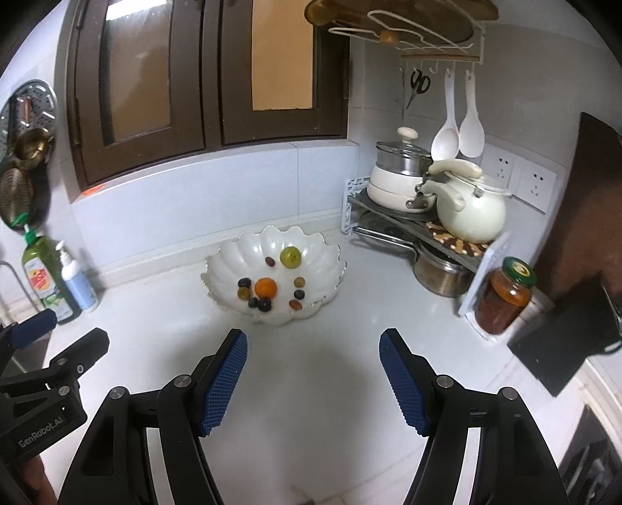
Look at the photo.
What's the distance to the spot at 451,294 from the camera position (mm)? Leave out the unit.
473

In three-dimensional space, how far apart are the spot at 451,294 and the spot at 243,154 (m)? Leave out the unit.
0.567

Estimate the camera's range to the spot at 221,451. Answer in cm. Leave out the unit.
22.9

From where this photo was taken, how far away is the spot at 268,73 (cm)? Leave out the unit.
49.8

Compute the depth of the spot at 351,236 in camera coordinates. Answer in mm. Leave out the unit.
694

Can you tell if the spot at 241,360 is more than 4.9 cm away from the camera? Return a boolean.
true

